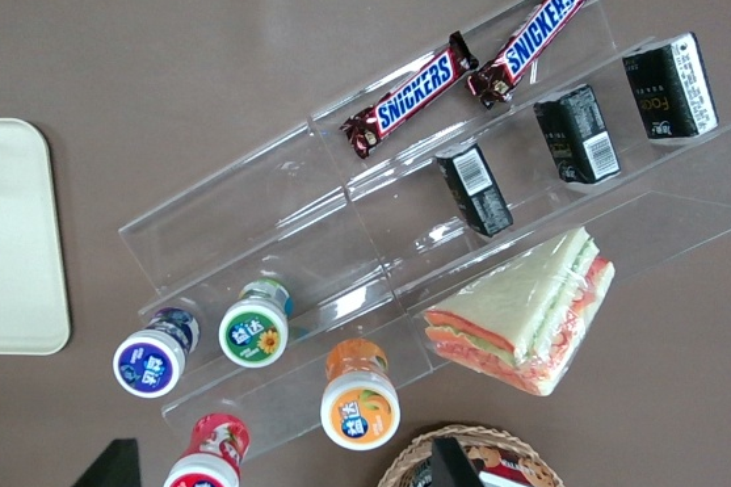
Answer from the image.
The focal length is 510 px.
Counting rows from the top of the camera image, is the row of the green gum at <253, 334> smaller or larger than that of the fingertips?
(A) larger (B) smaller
(B)
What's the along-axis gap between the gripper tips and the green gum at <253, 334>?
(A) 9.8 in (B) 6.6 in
(A)
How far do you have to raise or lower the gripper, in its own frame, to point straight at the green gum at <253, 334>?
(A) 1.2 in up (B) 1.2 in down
(B)
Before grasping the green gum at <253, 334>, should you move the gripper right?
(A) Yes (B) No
(B)
